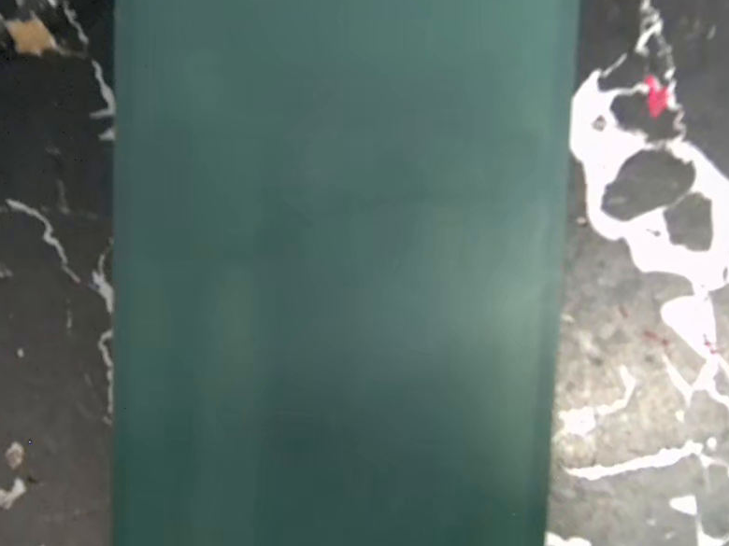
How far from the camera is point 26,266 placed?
11.7 cm

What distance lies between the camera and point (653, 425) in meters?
0.125

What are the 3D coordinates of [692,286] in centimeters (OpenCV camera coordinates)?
(6.1, 0.2, 12.2)

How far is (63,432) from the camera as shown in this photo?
121 mm

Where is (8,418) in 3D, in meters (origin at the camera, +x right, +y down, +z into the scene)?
(-0.070, 0.026, 0.120)

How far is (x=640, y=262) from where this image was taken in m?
0.121

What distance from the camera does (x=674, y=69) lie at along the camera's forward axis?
0.384 feet

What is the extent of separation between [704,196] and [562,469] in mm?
55

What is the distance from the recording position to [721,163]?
11.9 cm

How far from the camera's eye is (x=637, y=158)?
0.390 ft

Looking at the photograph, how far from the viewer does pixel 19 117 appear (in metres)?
0.113

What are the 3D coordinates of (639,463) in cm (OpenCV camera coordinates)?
(5.2, 3.4, 12.6)

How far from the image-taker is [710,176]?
0.393 ft
